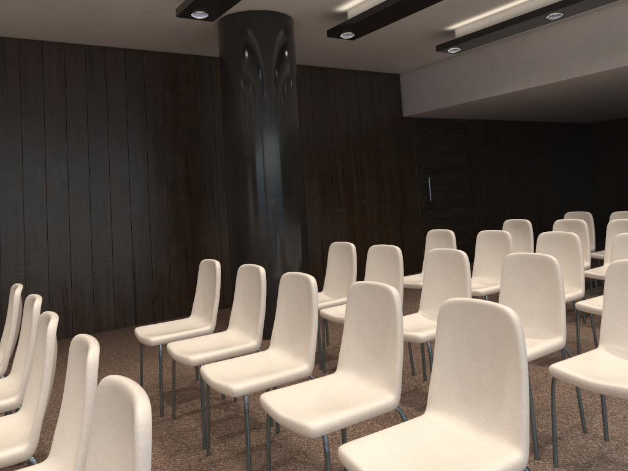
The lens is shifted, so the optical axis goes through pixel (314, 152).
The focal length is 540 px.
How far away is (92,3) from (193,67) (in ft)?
6.40

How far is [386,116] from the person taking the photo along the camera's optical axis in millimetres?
8375

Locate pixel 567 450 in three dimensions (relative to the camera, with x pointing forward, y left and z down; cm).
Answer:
(260, -123, 144)

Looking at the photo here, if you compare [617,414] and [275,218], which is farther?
[275,218]

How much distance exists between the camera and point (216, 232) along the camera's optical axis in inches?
261

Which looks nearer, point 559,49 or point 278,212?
point 278,212

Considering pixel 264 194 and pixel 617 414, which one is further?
pixel 264 194

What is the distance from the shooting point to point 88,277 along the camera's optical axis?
577 centimetres

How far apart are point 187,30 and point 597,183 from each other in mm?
9550

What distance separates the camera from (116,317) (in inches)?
232

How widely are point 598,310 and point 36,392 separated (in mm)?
3240

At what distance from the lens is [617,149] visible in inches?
438

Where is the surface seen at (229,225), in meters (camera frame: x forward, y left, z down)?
(5.36, 0.85, 0.73)

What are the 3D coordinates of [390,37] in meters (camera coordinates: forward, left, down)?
(6.53, -0.94, -1.40)

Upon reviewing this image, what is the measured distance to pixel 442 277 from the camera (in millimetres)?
3600

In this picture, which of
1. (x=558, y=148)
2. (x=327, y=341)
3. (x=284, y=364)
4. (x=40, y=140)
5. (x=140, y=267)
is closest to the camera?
(x=284, y=364)

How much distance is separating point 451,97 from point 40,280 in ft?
18.6

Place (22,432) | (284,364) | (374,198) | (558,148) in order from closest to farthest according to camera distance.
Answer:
(22,432)
(284,364)
(374,198)
(558,148)

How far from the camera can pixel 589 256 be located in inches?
204

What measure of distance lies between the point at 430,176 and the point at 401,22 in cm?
351

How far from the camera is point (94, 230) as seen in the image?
230 inches

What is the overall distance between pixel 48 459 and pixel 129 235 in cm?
440

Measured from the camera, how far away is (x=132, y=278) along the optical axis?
6014 millimetres
